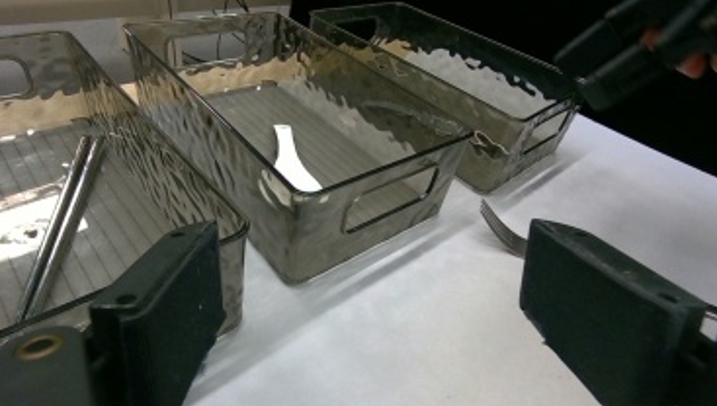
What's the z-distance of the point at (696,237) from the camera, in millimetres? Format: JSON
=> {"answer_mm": 393}
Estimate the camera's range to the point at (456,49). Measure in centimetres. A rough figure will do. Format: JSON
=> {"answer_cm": 52}
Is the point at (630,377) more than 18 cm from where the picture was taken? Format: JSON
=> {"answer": false}
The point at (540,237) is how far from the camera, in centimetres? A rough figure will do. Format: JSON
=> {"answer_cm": 9}
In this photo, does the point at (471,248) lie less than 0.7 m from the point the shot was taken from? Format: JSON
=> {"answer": true}
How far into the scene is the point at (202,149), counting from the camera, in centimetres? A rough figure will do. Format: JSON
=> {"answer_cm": 30}
